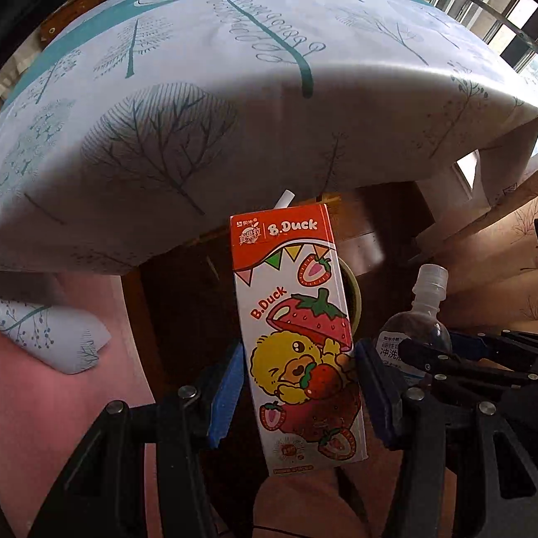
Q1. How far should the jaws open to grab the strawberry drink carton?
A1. 50 millimeters

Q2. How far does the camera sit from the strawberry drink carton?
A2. 112 millimeters

